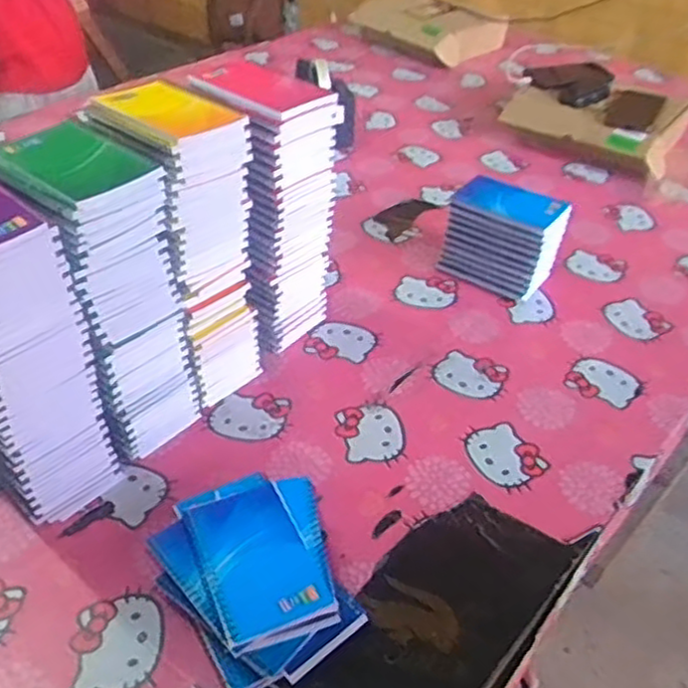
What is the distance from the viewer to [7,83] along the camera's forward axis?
198.5cm

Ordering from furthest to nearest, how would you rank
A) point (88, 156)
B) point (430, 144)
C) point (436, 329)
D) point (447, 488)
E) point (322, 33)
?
point (322, 33) > point (430, 144) > point (436, 329) > point (447, 488) > point (88, 156)

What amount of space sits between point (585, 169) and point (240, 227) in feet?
2.815

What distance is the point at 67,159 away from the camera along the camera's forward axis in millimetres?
594

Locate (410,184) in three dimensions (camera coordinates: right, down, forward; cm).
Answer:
(11.5, -27.5, 125.9)

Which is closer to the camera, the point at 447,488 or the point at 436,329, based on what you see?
the point at 447,488

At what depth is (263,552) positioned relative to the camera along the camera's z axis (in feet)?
1.881

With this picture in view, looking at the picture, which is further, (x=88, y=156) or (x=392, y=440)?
(x=392, y=440)

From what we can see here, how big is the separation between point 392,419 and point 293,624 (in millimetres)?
296

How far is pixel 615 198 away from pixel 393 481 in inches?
32.39

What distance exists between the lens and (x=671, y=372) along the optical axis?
890 mm

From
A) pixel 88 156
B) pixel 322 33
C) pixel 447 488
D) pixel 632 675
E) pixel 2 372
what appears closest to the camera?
pixel 2 372

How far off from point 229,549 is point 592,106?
1177 mm

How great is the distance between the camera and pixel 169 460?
72.1 cm

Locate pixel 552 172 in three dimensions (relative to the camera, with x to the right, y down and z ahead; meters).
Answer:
(0.387, -0.317, 1.348)

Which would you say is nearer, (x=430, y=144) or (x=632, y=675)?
(x=430, y=144)

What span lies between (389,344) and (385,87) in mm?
859

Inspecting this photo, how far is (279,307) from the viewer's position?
32.02 inches

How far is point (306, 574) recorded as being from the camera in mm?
558

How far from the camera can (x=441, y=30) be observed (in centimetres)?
165.7

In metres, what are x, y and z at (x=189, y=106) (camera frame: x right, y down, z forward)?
(-0.146, -0.223, 0.691)

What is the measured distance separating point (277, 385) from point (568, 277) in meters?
0.486

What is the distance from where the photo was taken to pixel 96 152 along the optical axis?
0.604 meters
